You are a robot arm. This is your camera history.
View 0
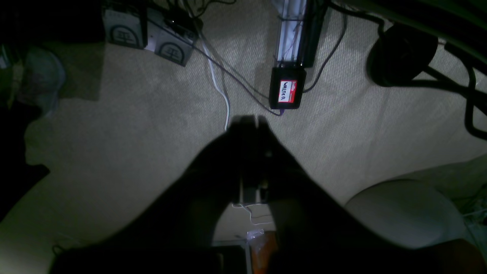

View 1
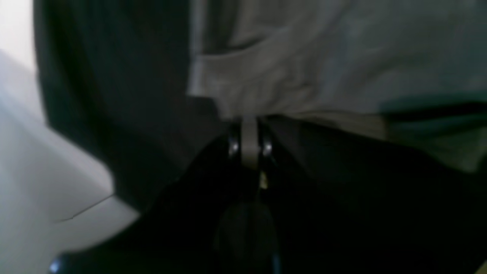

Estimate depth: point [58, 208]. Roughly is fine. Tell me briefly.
36 cm.
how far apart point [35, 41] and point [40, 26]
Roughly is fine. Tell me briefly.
roughly 4 cm
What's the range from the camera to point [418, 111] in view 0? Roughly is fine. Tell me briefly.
About 39 cm from the camera.
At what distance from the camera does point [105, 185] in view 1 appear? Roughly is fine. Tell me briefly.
Around 37 cm.
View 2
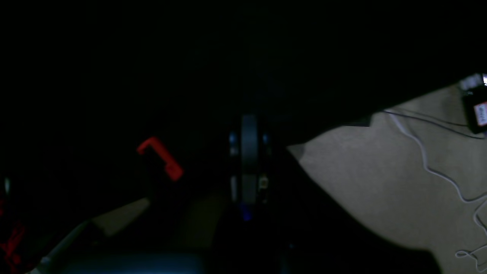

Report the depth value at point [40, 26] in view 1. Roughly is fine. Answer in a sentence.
It's 32 cm away.
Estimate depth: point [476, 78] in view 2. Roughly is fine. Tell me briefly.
Close to 11 cm.
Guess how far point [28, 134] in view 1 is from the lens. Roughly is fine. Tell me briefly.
40 cm.
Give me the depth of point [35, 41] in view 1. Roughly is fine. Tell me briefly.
Depth: 34 cm.
